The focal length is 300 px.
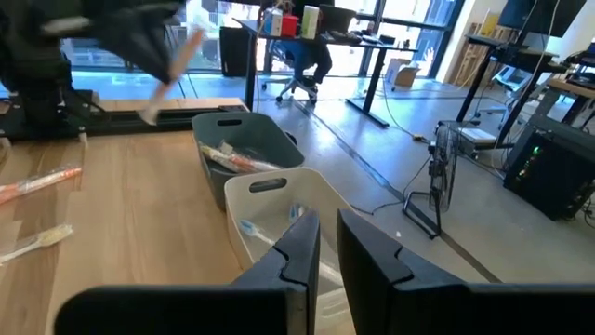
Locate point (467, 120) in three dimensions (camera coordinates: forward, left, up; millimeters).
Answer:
(3386, -1855, 526)

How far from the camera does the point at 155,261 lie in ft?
1.151

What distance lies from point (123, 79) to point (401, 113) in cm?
302.9

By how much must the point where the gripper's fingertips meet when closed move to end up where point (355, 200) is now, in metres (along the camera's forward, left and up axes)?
(1.853, -0.330, -0.200)

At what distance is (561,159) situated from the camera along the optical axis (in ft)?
6.926

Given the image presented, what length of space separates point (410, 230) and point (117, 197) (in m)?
1.670

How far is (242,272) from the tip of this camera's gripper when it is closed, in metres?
0.284

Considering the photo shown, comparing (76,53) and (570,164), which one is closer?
(570,164)

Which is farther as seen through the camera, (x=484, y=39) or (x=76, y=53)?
(x=76, y=53)

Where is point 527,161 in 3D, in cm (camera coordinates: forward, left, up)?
(232.4, -175.1, 4.3)

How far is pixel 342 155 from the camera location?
2.459 metres

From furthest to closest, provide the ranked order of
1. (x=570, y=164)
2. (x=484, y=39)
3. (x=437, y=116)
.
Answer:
(x=437, y=116) → (x=484, y=39) → (x=570, y=164)

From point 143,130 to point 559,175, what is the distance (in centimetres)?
265.0

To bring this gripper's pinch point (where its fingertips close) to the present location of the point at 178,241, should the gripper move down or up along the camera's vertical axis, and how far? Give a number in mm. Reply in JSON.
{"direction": "down", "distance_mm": 77}

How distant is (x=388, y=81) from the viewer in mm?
4449

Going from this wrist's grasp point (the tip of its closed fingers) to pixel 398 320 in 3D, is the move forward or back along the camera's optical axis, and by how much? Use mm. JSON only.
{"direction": "back", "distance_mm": 54}

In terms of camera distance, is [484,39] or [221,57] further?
[221,57]

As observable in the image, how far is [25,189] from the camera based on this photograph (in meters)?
0.408

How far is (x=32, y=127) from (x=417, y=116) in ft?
11.601

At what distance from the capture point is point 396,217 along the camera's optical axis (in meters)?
1.877

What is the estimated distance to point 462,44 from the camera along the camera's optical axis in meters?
4.673

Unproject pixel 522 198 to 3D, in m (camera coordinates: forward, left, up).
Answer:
(2.366, -1.737, -0.252)

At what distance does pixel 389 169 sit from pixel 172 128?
1.998 meters

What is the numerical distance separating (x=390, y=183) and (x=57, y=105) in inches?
79.26

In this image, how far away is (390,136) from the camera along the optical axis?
294.7 centimetres

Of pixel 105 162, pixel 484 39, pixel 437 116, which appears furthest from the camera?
pixel 437 116

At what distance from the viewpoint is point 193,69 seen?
3521mm
